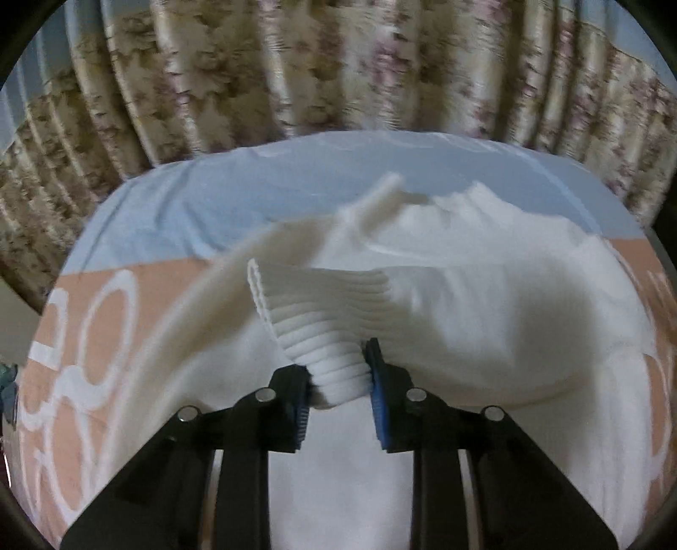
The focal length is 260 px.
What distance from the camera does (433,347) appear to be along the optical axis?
0.450ft

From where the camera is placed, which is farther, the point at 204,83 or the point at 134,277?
the point at 204,83

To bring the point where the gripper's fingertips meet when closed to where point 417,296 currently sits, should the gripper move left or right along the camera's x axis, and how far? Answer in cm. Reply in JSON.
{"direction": "right", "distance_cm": 5.0}

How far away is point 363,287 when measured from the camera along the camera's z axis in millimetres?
154

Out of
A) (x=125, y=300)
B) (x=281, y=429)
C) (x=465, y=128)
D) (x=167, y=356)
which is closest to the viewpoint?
(x=281, y=429)

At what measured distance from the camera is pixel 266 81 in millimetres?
445

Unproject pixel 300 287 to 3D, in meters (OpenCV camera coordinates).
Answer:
(-0.017, 0.004, 0.118)

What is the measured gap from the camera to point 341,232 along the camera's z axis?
209 millimetres

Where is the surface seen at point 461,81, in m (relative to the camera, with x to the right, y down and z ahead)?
(0.270, -0.432, 0.403)

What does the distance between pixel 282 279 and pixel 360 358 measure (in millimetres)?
49

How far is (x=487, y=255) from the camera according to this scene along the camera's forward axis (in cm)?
19.7

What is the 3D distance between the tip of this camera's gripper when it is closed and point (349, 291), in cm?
3.1

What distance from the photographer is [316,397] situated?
3.63 inches

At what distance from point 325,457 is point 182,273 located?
0.647 feet

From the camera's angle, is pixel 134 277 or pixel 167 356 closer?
pixel 167 356

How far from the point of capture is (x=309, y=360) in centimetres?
9.8

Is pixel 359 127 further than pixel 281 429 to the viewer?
Yes

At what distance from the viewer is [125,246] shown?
0.244 metres

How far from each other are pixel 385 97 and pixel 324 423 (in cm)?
53.9

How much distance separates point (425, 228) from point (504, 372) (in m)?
0.136

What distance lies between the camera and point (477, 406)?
118mm

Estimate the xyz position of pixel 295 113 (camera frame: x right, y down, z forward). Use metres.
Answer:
(-0.095, -0.359, 0.483)

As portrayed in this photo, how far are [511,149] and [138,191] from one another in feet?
2.031

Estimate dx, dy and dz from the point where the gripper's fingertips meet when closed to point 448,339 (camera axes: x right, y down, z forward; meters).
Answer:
(0.065, 0.002, 0.010)

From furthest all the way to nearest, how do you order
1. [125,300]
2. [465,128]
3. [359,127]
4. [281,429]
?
1. [359,127]
2. [465,128]
3. [125,300]
4. [281,429]

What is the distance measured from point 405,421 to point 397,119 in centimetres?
54.4

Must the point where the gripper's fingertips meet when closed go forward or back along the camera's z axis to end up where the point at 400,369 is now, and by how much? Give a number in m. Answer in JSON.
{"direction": "back", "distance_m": 0.039}
